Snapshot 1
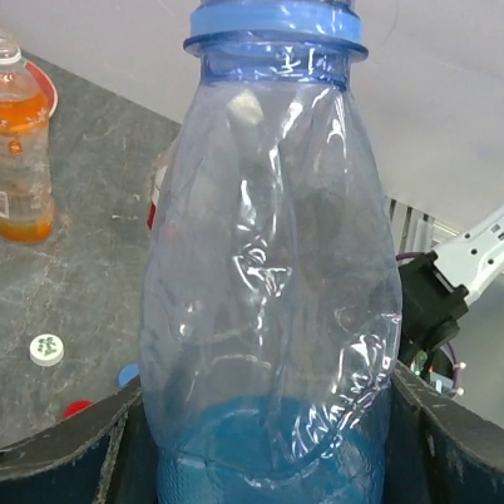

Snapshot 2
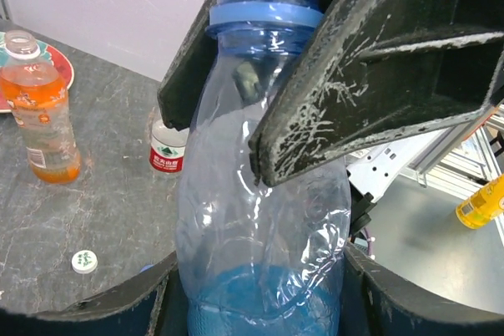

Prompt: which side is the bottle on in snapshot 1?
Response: left

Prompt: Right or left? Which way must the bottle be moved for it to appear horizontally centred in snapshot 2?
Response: right

